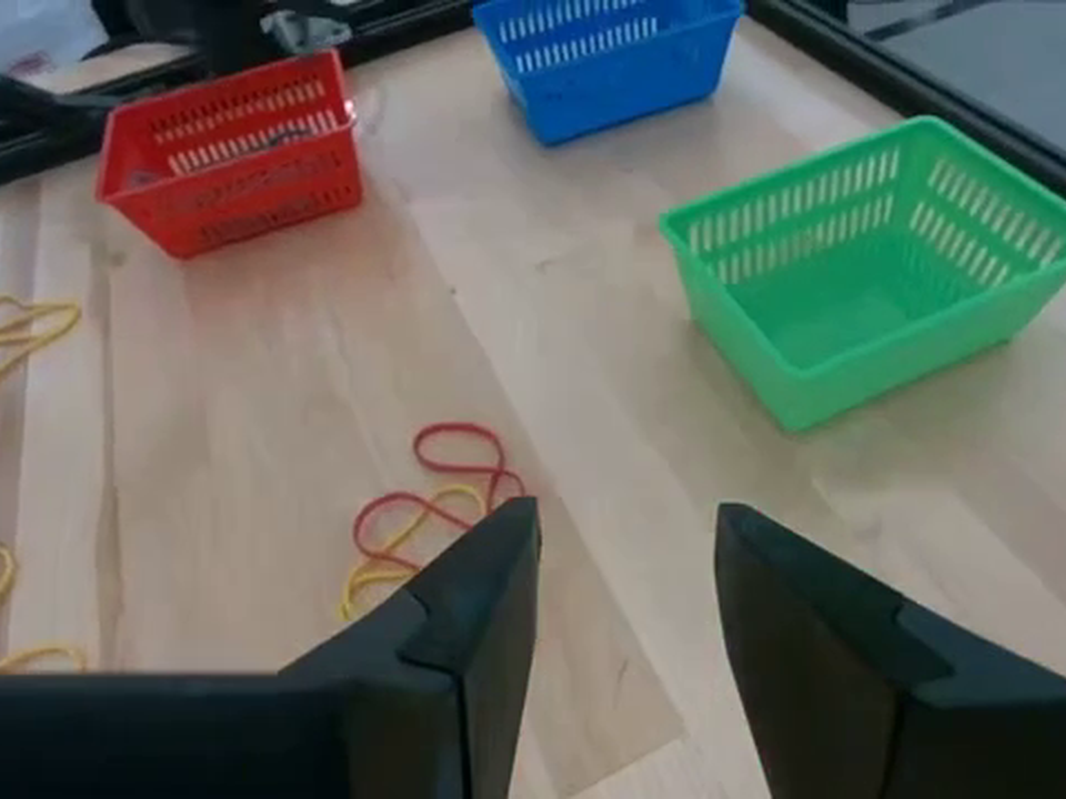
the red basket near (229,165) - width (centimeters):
15
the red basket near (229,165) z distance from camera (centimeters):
40
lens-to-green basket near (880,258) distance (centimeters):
37
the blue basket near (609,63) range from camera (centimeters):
43
